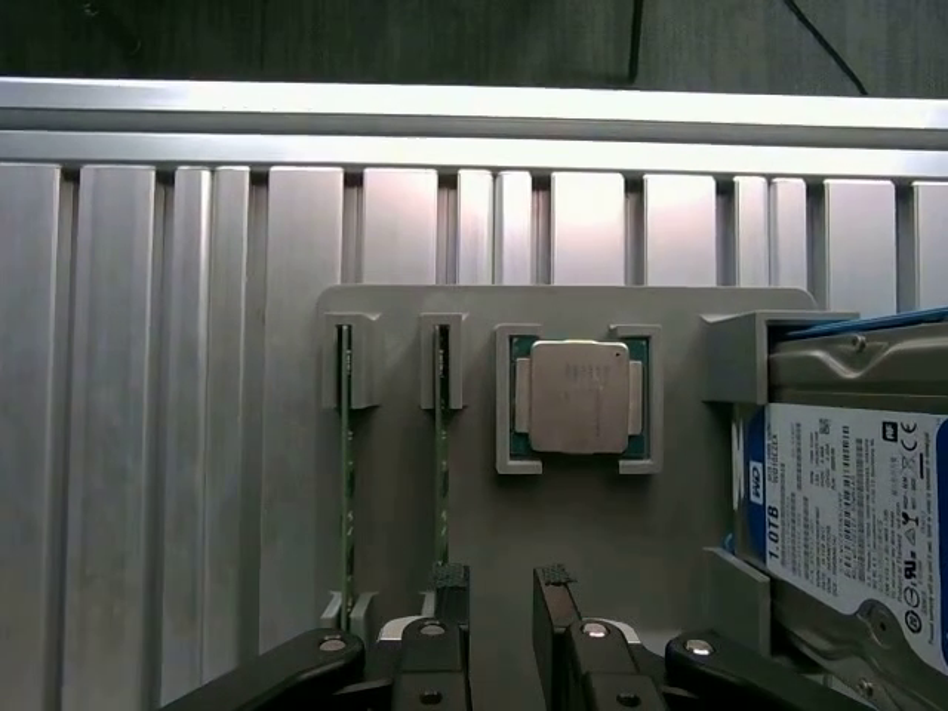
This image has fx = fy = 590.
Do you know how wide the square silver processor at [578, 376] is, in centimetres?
Close to 3.8 cm.
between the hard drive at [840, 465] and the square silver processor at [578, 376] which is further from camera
The square silver processor is the more distant one.
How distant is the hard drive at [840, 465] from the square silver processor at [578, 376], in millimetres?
My estimate is 90 mm.
